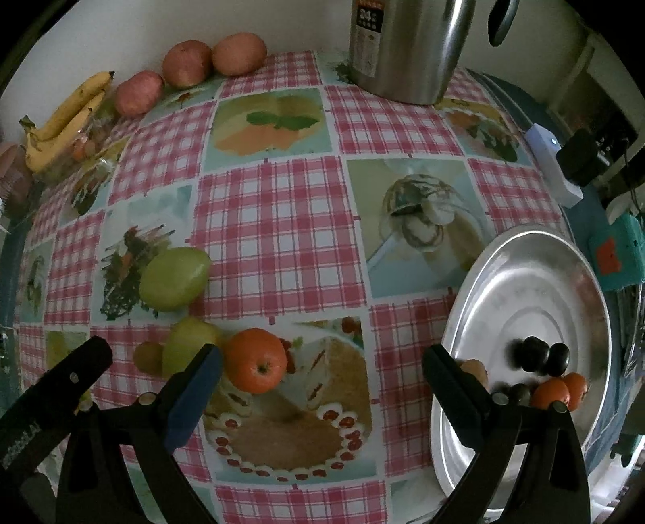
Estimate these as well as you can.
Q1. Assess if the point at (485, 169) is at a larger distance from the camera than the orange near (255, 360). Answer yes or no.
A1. Yes

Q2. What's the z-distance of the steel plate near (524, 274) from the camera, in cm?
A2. 15.7

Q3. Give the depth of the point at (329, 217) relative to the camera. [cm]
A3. 17.3

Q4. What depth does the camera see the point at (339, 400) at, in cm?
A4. 14.1

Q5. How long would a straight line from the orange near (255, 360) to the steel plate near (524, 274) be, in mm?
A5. 214

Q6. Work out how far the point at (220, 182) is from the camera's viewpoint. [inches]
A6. 7.3

